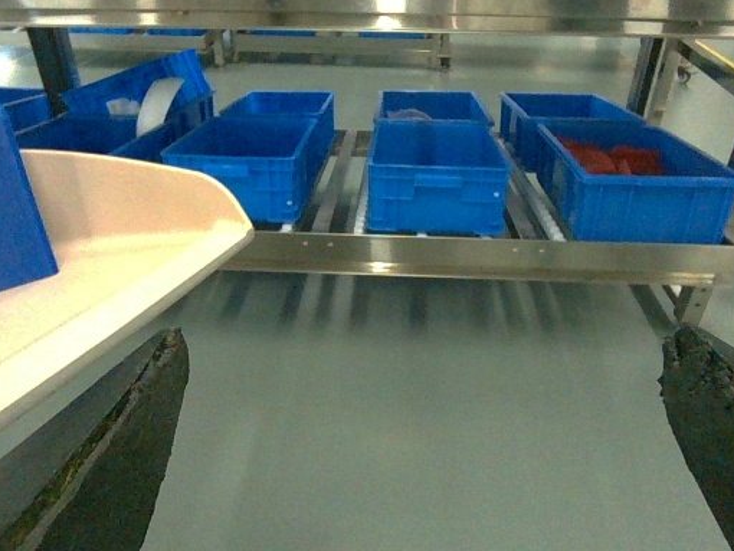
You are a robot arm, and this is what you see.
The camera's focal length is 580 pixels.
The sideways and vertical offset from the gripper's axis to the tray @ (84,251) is 6.2 inches left and 3.7 inches down.
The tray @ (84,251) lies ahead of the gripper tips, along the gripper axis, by 6.6 inches.
